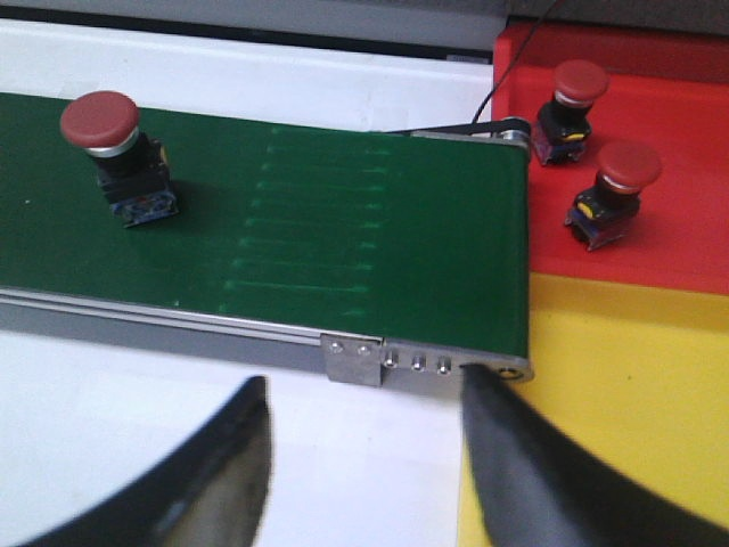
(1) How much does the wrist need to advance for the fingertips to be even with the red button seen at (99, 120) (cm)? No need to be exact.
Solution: 20 centimetres.
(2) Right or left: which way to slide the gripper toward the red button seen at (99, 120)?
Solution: Left.
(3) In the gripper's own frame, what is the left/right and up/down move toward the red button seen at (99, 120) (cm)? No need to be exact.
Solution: 14 centimetres to the left, then 4 centimetres up.
